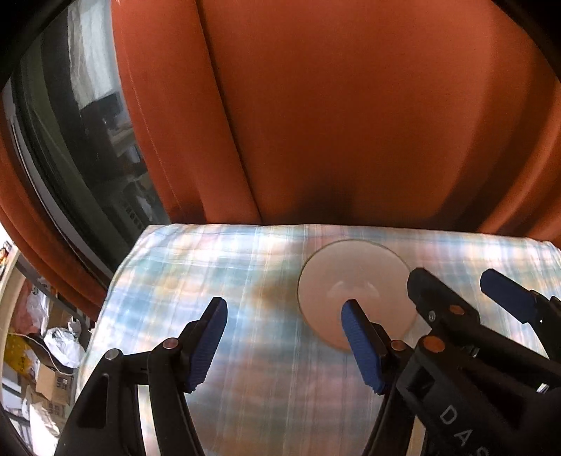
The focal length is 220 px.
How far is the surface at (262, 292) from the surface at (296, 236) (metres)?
They're about 0.103 metres apart.

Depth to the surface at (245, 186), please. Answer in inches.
Roughly 11.6 inches from the viewpoint.

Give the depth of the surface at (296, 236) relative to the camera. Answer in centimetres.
About 32.9 centimetres.

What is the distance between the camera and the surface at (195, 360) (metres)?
0.071 metres.

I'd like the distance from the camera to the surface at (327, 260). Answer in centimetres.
Close to 23.1 centimetres.

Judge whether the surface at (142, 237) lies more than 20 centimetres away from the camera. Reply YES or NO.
YES

